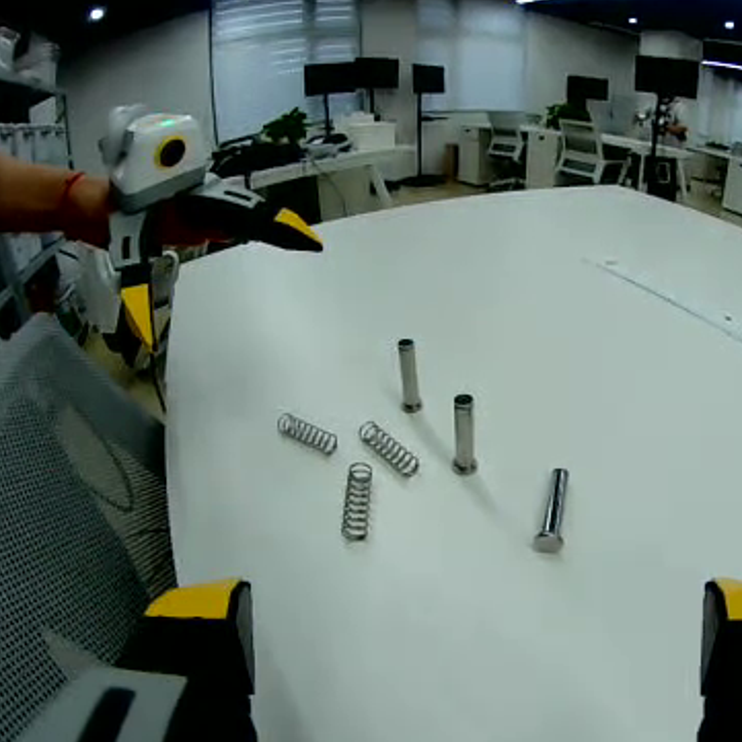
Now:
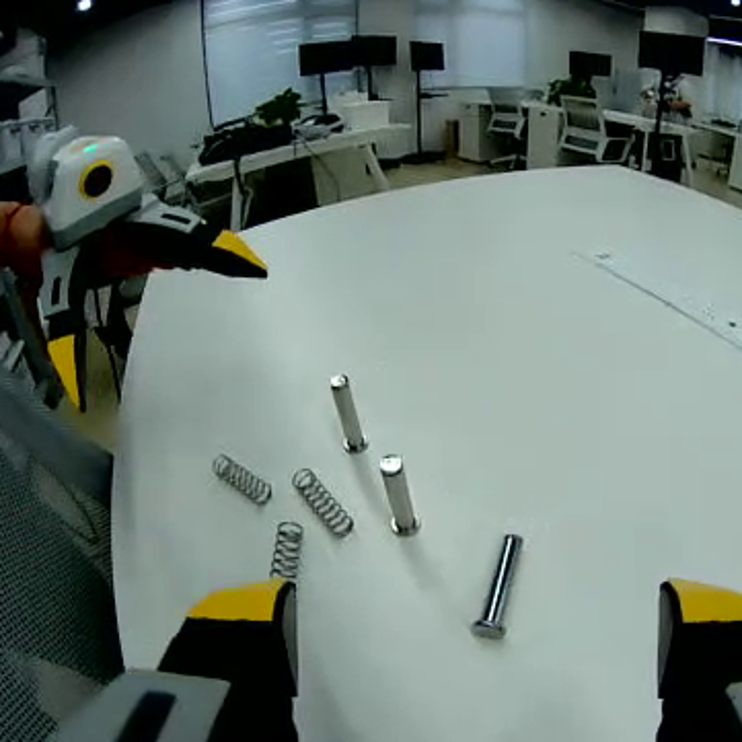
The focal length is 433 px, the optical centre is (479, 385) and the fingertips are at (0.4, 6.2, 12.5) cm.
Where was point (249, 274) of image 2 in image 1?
[307, 248]
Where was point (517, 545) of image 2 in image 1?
[565, 478]
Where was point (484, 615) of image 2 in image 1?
[543, 529]
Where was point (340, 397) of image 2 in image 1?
[404, 357]
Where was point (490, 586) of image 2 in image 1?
[545, 507]
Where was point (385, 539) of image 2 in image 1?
[448, 478]
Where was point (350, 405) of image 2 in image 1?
[412, 366]
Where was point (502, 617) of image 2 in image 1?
[560, 530]
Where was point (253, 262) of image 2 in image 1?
[311, 236]
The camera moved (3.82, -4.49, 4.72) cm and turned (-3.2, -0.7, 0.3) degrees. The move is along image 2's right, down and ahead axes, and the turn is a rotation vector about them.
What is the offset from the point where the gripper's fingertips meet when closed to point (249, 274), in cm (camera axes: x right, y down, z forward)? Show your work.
In image 1: (307, 248)
Lens distortion: too large to triangulate
Depth ~ 26.7 cm
Right of the camera ~ -16.2 cm
Down from the camera ~ -7.8 cm
Offset = (right, down, depth) - fingertips = (-16.2, -7.8, 26.7) - (0.4, 6.2, 12.5) = (-16.6, -14.0, 14.2) cm
If I closed now, would that point be between the fingertips? no
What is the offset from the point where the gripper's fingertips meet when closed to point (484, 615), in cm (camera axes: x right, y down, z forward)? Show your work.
In image 1: (543, 529)
Lens distortion: too large to triangulate
Depth ~ 19.2 cm
Right of the camera ~ 0.2 cm
Down from the camera ~ 11.3 cm
Offset = (right, down, depth) - fingertips = (0.2, 11.3, 19.2) - (0.4, 6.2, 12.5) = (-0.2, 5.1, 6.7) cm
If I closed now, would that point be between the fingertips? no
